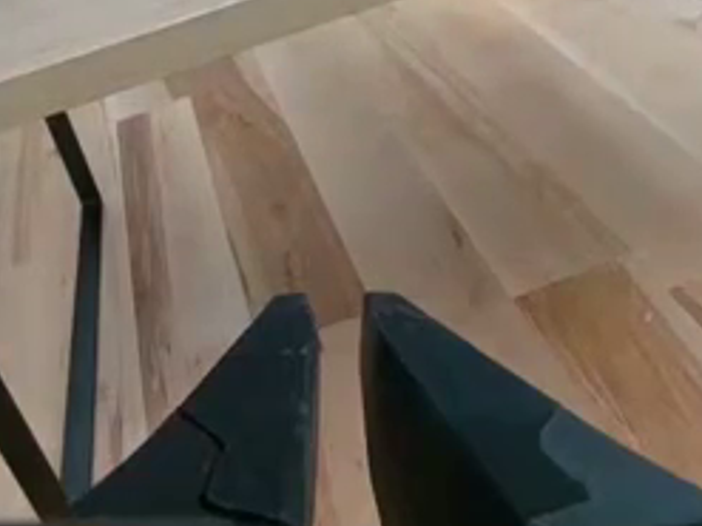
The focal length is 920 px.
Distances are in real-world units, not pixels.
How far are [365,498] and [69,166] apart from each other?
238 mm

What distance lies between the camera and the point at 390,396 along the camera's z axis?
3.52 inches

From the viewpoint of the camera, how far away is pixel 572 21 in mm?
458

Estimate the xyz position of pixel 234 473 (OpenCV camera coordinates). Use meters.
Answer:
(-0.008, 0.015, 0.066)

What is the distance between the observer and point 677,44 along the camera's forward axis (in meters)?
0.418

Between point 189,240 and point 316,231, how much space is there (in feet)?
0.190

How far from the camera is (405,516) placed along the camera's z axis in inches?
3.44

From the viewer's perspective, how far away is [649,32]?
1.421ft

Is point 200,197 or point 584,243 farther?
point 200,197

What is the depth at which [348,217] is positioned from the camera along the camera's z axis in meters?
0.375

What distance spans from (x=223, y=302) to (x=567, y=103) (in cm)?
17.1

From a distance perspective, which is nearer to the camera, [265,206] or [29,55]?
[29,55]

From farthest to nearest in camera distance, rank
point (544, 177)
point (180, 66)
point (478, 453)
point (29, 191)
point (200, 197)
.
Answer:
point (29, 191) → point (200, 197) → point (544, 177) → point (180, 66) → point (478, 453)

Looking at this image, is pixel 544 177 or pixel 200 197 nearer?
pixel 544 177

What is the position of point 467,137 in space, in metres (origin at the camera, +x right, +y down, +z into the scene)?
(0.049, -0.054, 0.401)

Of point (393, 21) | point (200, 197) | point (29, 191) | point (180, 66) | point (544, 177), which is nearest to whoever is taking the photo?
point (180, 66)

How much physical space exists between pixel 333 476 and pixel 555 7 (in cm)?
29.5

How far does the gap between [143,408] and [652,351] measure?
16.5cm

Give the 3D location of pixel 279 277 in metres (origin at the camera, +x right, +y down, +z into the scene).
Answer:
(-0.028, 0.005, 0.356)

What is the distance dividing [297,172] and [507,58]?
120 mm

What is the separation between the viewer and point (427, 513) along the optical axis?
0.081 m

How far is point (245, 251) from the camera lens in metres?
0.374

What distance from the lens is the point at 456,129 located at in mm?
407
